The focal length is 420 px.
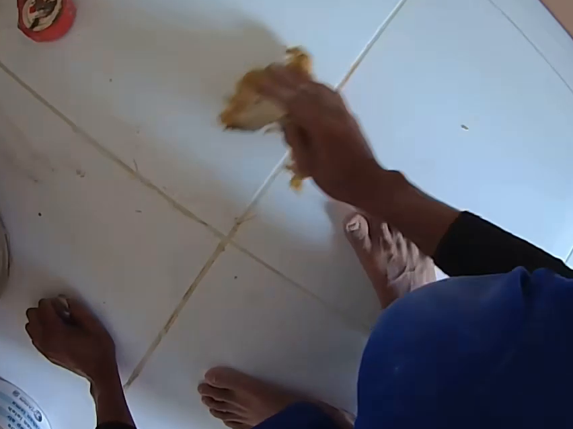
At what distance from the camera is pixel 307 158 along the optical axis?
0.428 m

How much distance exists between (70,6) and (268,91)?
0.278m

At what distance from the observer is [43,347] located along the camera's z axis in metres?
0.492

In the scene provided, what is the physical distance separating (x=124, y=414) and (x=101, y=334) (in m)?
0.110

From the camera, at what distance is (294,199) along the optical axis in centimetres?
51.4

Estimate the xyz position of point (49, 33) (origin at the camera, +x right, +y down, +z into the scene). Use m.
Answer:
(-0.297, -0.212, 0.413)

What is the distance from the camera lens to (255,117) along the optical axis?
404 mm

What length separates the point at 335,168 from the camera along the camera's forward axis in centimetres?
41.9

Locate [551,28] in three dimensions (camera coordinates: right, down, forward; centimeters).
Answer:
(43.0, -29.5, 52.2)

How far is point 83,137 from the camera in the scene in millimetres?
479

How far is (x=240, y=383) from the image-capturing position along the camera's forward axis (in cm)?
54.3

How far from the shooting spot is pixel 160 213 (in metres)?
0.508

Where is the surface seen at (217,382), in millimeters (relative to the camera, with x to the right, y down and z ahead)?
(-99, 236, 543)

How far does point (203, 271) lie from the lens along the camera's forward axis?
53.3 cm

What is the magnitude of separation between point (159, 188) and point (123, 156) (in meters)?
0.061

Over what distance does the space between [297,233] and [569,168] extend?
0.463m
